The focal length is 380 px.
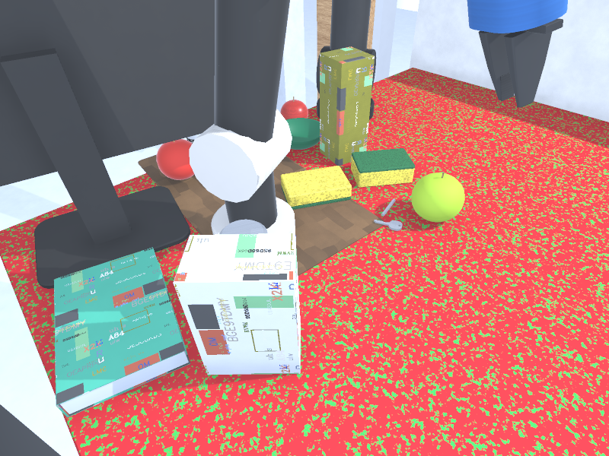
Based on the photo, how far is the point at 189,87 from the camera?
55.3 cm

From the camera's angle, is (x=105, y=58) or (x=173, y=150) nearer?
(x=105, y=58)

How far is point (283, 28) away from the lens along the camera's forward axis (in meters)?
0.394

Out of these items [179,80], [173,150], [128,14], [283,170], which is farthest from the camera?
[283,170]

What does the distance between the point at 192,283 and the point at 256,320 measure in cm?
7.3

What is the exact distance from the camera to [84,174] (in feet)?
1.712

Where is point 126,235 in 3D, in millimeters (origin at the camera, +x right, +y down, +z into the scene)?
(-279, 13, 604)

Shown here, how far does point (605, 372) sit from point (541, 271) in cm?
15.1

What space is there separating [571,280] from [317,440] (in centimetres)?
40.7

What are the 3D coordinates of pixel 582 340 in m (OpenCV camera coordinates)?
(0.330, 0.133, 0.456)

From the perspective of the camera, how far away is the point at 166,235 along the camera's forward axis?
0.602 metres

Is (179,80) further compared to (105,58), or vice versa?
(179,80)

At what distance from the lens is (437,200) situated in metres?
0.578

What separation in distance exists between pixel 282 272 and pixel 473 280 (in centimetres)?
32.0

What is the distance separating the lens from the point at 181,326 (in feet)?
1.593

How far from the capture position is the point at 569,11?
841 millimetres

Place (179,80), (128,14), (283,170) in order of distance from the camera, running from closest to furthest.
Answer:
(128,14)
(179,80)
(283,170)

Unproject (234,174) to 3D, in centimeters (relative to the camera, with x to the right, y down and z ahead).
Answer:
(-8.6, -6.6, 47.6)

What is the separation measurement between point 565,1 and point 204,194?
57.1cm

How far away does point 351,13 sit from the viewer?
30.60 inches

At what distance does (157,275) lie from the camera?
51.5 cm

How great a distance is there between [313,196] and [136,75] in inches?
12.36
